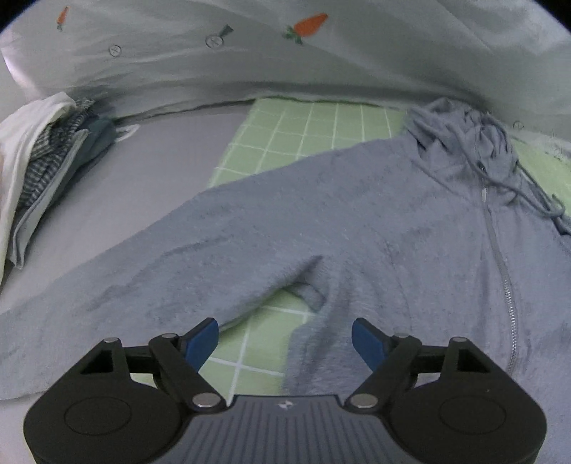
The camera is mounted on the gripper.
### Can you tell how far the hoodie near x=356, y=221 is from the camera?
22.4 cm

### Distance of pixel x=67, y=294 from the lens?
21.3 cm

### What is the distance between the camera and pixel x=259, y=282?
18.9 cm

